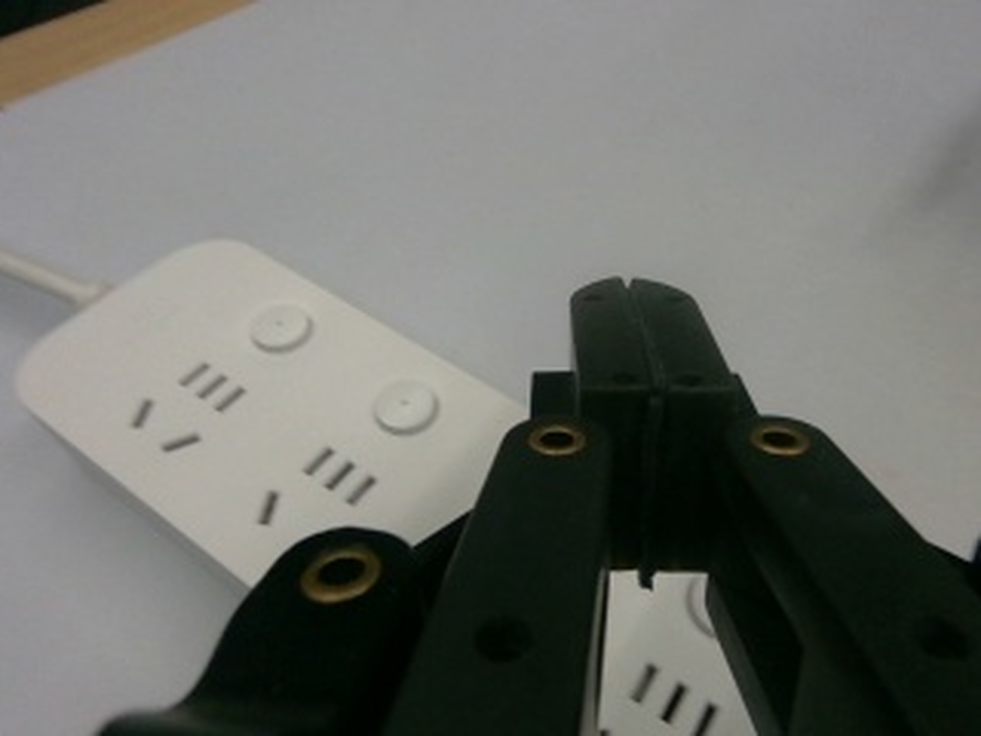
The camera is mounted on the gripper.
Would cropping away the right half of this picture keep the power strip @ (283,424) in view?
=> Yes.
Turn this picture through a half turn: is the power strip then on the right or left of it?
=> Right.
